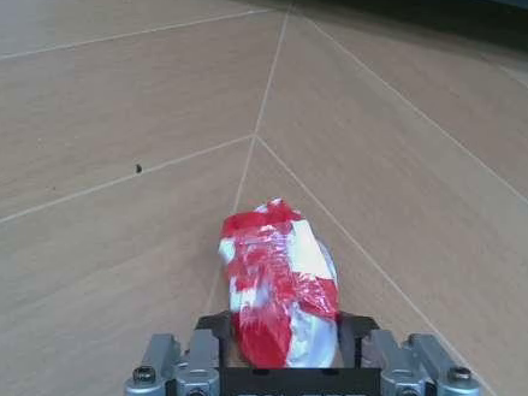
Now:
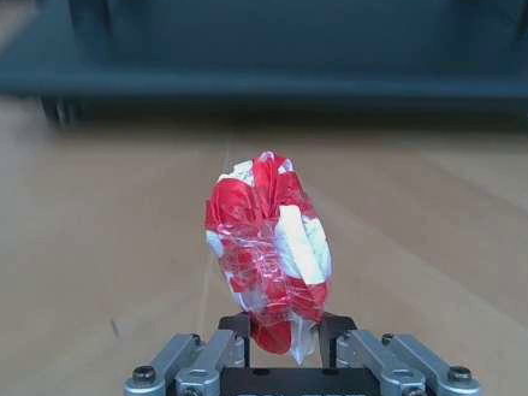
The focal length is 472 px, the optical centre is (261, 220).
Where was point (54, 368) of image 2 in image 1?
[64, 201]
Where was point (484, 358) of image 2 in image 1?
out of view
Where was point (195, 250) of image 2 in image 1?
[243, 111]
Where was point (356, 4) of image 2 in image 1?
out of view
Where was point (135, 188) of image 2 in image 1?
[177, 33]
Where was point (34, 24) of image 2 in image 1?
out of view
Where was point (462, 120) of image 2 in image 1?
out of view
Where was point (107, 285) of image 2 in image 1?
[136, 126]
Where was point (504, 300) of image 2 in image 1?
out of view
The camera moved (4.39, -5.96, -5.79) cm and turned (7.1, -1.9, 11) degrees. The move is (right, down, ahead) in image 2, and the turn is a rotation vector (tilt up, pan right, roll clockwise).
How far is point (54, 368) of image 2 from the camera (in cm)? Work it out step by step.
Match in image 1: (64, 201)
Lens distortion: small
Corrected for the turn = (64, 201) rotated by (-7.1, 1.9, -11) degrees = (86, 295)
Disparity in y = 295 − 368 = -73 px
Pixels from centre = 295 − 220 = 75 px
Depth = (focal length × move down − pixels from centre × move ahead) / disparity = (472 × (-5.96) − 75 × (-5.79)) / (-73) = (-2813.12 − (-434.25)) / (-73) = -2378.87 / (-73) = 32.6 cm
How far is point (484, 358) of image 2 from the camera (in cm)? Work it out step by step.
Match in image 1: out of view, so can't triangulate
Depth ≈ 33.2 cm
